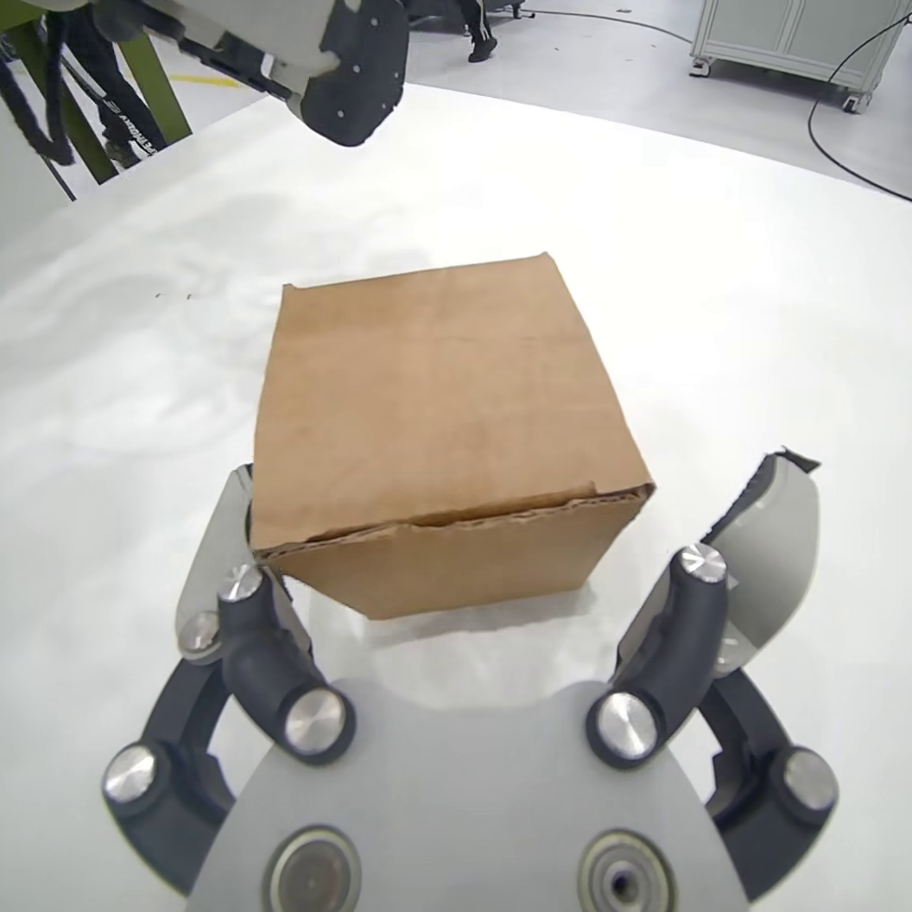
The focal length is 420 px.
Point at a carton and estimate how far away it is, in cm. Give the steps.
Location: (442, 415)
Edge pixels: (254, 462), (624, 416)
Apparent span = sqrt((624 - 254)**2 + (462 - 416)**2) = 373 px
Physical span ~ 8.2 cm
Distance from the camera = focal length * physical span / apparent span = 420 * 8.2 / 373 = 9.2 cm
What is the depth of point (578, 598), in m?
0.16
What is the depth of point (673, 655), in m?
0.07
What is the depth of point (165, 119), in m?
0.37
